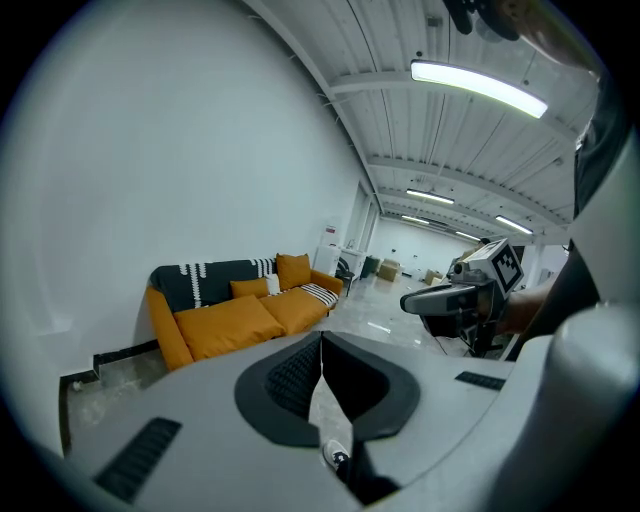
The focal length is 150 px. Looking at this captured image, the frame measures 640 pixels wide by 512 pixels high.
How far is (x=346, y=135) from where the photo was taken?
7.448ft

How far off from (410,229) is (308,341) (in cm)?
543.4

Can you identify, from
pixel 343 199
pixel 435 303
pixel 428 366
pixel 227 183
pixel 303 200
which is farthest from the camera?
pixel 343 199

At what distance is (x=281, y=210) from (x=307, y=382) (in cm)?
162.1

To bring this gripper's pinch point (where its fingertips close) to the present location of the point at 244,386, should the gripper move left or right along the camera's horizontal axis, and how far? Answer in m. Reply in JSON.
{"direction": "left", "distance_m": 0.036}

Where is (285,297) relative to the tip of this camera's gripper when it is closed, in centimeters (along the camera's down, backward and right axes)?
(27.1, -103.8, -28.1)

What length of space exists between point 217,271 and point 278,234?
75.8 cm

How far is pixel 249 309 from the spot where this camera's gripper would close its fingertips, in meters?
0.874

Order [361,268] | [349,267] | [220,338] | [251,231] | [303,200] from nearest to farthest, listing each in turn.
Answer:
1. [220,338]
2. [251,231]
3. [303,200]
4. [349,267]
5. [361,268]

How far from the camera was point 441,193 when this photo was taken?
3311 millimetres

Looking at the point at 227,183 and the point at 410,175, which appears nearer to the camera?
the point at 227,183

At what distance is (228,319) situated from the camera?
0.685 meters

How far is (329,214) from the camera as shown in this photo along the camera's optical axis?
2505 mm

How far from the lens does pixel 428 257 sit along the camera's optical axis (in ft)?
14.242

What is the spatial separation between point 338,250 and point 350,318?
41.42 inches

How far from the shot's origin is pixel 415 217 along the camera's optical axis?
4389mm

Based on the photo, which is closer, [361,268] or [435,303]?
[435,303]

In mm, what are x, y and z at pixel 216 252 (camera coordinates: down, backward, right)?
(-29, -1039, -804)

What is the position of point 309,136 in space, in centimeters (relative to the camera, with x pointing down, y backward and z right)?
(-143.9, -153.5, -13.0)

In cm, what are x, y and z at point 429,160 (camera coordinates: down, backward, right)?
(-186.0, -226.4, 211.3)

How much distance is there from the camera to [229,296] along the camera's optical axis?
3.594ft

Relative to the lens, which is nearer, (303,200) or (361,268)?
(303,200)

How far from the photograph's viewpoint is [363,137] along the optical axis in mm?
2335

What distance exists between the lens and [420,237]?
4.421 meters

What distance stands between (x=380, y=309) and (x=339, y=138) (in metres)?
3.026

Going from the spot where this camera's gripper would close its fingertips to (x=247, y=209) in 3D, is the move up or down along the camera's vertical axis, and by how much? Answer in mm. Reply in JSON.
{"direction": "up", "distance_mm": 453}

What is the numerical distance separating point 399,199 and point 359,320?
396.4cm
